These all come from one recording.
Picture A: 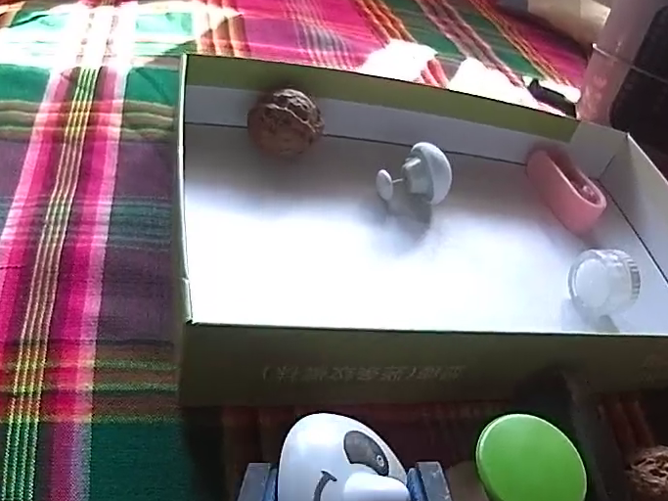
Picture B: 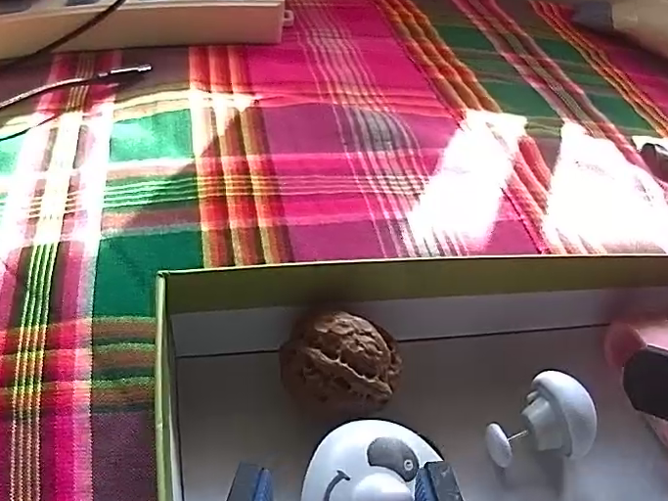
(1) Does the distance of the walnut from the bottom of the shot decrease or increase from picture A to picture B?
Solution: decrease
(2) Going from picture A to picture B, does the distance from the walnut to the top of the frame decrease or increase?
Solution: increase
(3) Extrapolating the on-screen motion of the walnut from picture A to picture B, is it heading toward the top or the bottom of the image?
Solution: the bottom
